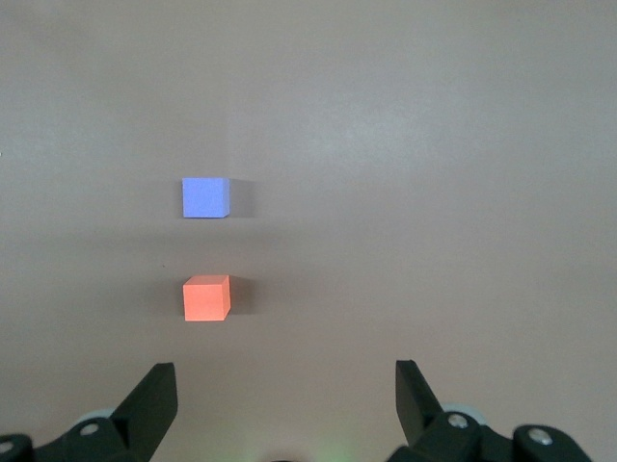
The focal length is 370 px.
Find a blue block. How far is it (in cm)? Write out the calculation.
Position in the image: (204, 194)
Endpoints: (183, 198), (228, 198)
Size in pixels = 228 - 183 = 45 px
True size ≈ 6.8 cm
Depth = focal length * true size / size in pixels = 370 * 6.8 / 45 = 55.9 cm
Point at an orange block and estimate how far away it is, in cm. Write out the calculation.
Position in the image: (206, 293)
Endpoints: (206, 275), (206, 320)
Size in pixels = 320 - 275 = 45 px
True size ≈ 7.4 cm
Depth = focal length * true size / size in pixels = 370 * 7.4 / 45 = 60.8 cm
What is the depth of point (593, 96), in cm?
61.4
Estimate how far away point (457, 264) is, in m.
0.657
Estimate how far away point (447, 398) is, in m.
0.699
